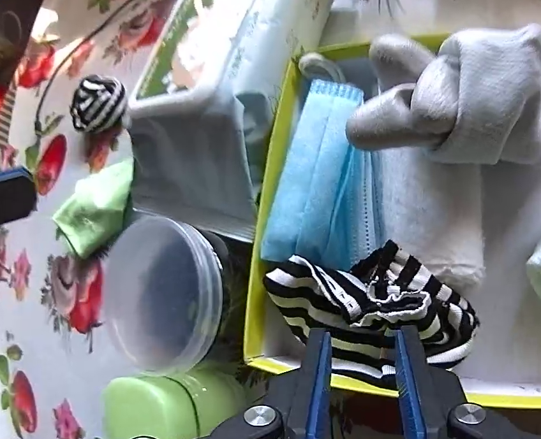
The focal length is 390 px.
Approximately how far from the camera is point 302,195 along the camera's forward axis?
0.537 feet

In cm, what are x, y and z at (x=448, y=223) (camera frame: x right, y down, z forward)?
(6.8, 0.1, 13.9)

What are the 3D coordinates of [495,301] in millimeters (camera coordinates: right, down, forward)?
(93, 35, 143)

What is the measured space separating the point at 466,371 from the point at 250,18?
19.2 cm

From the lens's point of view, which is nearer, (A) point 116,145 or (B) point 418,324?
(B) point 418,324

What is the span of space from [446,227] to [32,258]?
395mm

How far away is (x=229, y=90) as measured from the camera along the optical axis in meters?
0.168

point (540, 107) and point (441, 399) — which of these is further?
point (540, 107)

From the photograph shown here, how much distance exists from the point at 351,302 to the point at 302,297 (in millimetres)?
22

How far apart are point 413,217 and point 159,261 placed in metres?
0.110

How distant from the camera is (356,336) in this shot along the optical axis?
145mm

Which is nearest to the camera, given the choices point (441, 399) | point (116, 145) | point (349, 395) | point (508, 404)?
point (441, 399)

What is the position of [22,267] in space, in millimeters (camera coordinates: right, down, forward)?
(-283, 47, 374)

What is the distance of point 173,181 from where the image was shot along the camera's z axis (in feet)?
0.682

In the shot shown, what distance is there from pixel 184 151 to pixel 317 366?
0.132 metres

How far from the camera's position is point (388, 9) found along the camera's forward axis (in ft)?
0.695

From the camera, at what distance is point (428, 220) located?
143 millimetres

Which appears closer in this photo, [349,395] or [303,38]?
[349,395]

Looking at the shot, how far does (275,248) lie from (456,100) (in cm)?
9.3

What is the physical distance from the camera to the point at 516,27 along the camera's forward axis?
168mm

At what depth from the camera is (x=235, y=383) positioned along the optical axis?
0.649 feet

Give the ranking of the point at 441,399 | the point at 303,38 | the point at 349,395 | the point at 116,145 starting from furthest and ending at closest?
the point at 116,145, the point at 303,38, the point at 349,395, the point at 441,399

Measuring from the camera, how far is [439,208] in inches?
5.60
